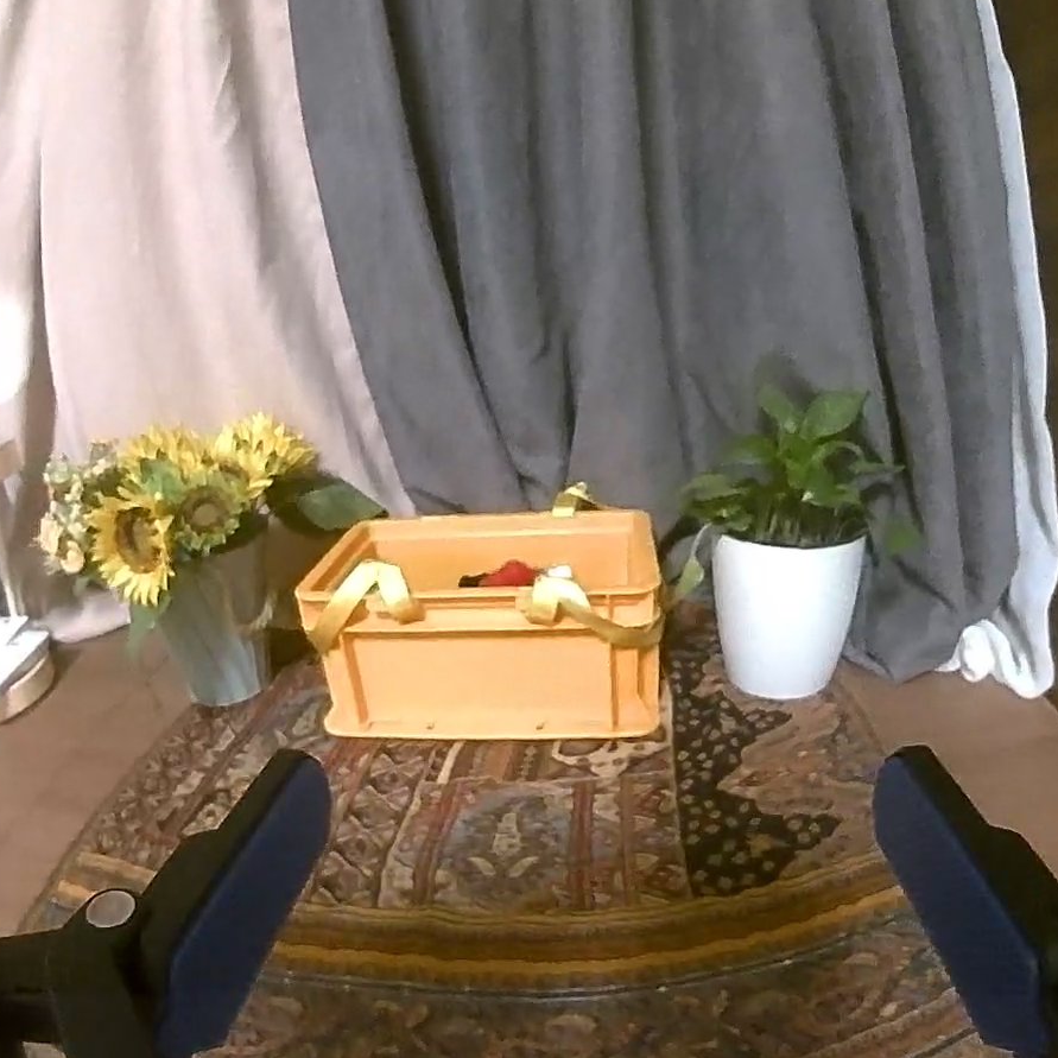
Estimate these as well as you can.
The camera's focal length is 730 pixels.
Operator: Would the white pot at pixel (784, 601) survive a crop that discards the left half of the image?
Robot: yes
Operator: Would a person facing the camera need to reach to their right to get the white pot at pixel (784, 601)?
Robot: no
